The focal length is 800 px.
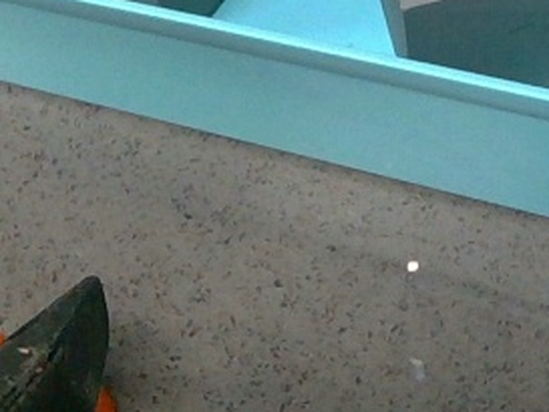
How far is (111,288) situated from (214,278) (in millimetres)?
41

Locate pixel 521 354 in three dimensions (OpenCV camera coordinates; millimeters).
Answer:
(87, 52, 281)

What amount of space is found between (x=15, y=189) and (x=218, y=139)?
90 mm

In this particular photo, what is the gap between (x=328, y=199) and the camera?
32.1cm

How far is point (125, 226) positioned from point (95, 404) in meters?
0.239

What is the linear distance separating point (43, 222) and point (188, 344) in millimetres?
86

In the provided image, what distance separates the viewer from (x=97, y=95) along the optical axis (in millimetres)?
347

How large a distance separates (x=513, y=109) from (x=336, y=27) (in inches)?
5.78

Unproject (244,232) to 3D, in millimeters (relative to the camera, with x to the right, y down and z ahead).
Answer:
(-11, 10, 324)

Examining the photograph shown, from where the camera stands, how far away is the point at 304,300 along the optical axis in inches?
12.09

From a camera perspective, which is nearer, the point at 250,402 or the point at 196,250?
the point at 250,402

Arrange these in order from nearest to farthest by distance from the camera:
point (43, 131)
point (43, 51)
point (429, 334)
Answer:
point (429, 334), point (43, 51), point (43, 131)

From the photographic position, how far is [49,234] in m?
0.342

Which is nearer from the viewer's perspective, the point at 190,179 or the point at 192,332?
the point at 192,332

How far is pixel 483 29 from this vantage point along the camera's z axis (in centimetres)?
26.8

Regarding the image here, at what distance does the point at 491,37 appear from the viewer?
0.897 feet

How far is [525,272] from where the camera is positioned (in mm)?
293

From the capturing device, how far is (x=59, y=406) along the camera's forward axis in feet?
0.294

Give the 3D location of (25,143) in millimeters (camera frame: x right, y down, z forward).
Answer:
(-109, -28, 364)

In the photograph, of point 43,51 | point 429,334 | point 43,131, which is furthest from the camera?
point 43,131

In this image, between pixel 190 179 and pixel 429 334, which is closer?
pixel 429 334

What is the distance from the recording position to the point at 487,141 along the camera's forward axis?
250mm

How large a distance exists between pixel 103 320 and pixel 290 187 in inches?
8.91
